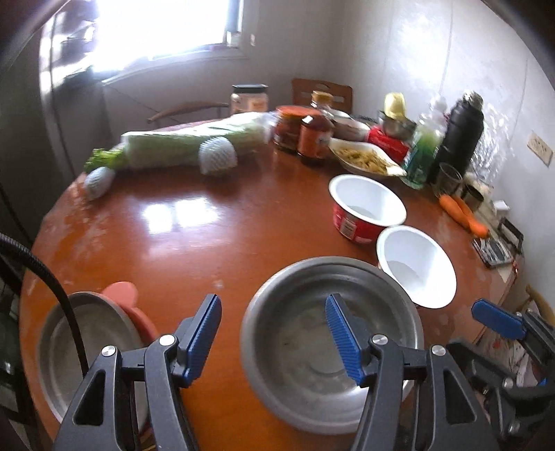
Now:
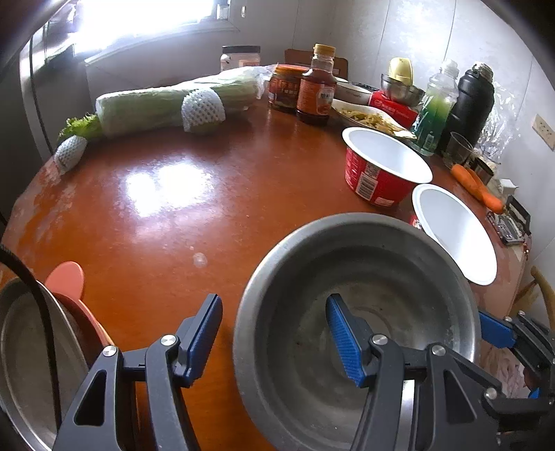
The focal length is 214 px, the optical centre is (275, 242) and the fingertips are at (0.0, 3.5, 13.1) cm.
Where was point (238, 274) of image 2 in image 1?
[244, 296]
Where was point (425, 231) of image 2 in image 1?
[385, 271]
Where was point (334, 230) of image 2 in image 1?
[319, 266]
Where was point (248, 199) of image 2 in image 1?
[255, 239]
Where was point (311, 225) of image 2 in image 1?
[302, 262]
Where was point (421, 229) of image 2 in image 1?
[379, 268]
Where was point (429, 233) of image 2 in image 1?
[389, 273]
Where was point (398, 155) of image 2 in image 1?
[379, 198]
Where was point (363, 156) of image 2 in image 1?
[343, 207]
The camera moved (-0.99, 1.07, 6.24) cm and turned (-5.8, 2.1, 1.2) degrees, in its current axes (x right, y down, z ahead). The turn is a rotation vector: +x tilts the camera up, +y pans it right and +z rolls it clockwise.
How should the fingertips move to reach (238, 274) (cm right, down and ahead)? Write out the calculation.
Match in image 1: (244, 296)
Lens distortion: small
Without the rotation = (244, 296) rotated by (5.8, -2.1, -1.2) degrees = (238, 274)
Shift in x = 238 − 238 = 0 px, too small to triangulate
Depth ≈ 14.8 cm
Right of the camera = (x − centre x) × depth ÷ focal length = (238 − 275) × 14.8 ÷ 214 = -2.6 cm
Down from the camera = (y − centre y) × depth ÷ focal length = (274 − 242) × 14.8 ÷ 214 = 2.2 cm
Offset = (right, down, depth) − fingertips = (-2.6, 2.2, 14.8) − (0.0, 3.5, 13.1) = (-2.6, -1.3, 1.7) cm
Between the fingers? no
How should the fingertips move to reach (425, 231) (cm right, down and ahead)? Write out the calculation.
Match in image 1: (385, 271)
Lens distortion: too large to triangulate
Depth ≈ 11.9 cm
Right of the camera ≈ 10.2 cm
Down from the camera ≈ -0.7 cm
Offset = (right, down, depth) − fingertips = (10.2, -0.7, 11.9) − (0.0, 3.5, 13.1) = (10.2, -4.2, -1.2) cm
Between the fingers? no
